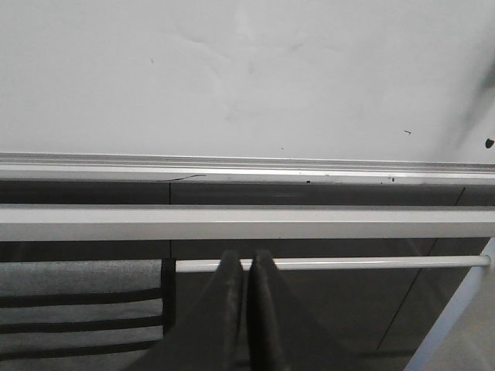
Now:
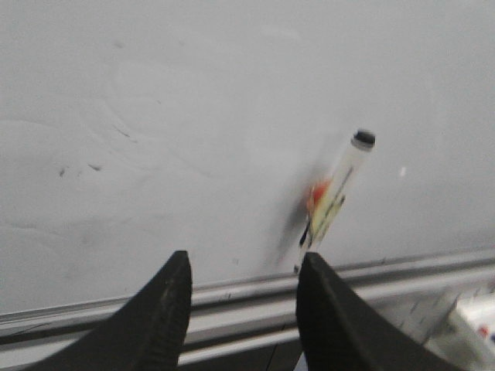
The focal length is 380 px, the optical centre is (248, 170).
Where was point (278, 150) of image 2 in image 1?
out of view
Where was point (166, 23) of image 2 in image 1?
out of view
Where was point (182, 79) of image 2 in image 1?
out of view
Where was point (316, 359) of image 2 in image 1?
on the gripper
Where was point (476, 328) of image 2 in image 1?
out of view
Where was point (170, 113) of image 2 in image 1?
out of view
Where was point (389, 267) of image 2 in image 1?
out of view
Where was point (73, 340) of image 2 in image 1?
[223, 206]
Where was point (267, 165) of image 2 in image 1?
out of view
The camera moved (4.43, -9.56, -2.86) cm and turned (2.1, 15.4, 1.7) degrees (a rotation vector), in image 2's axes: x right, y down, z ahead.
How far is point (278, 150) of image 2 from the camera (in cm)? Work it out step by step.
Same point in image 1: out of view, so can't triangulate
Depth ≈ 26.2 cm
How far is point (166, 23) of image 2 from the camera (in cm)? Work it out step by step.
Same point in image 1: out of view, so can't triangulate
Depth ≈ 19.2 cm
